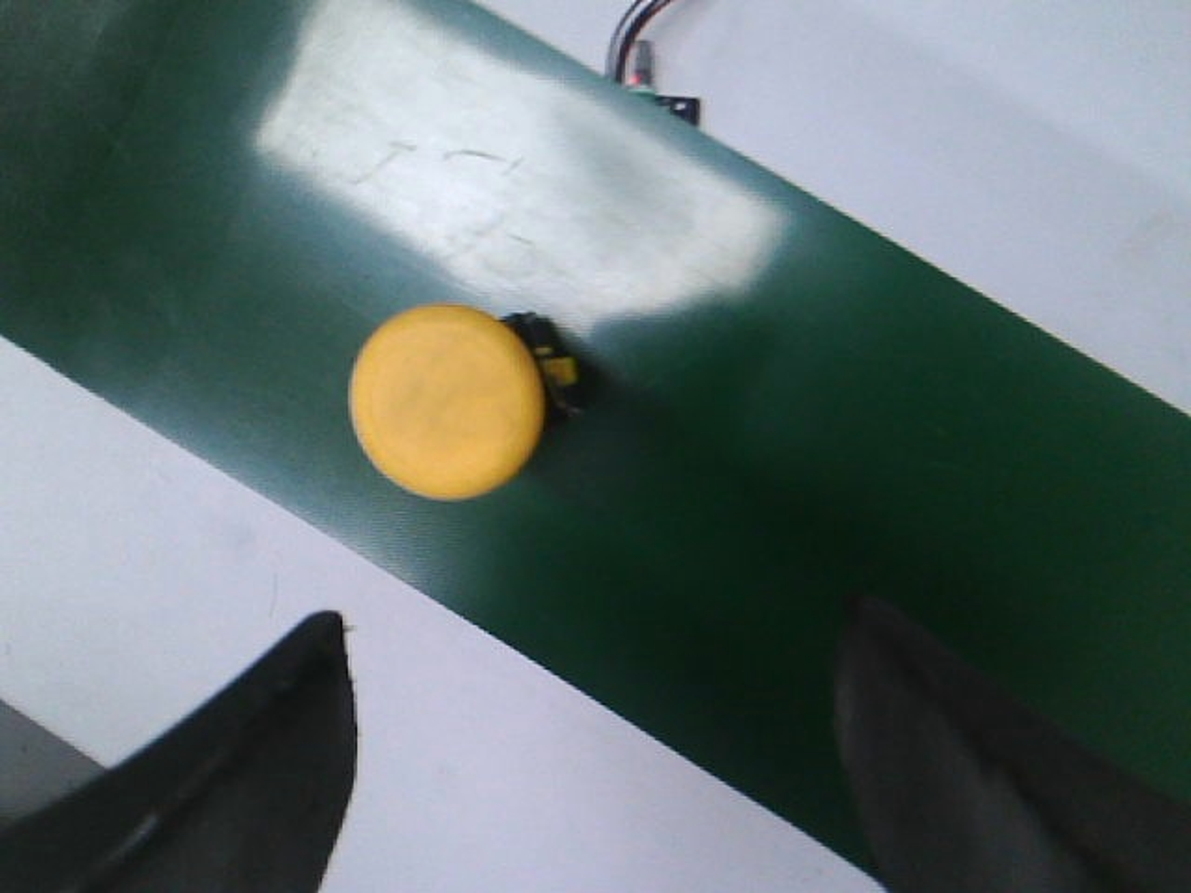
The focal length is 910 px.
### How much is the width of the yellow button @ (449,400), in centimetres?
3.8 centimetres.

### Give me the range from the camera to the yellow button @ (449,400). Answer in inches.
6.9 inches.

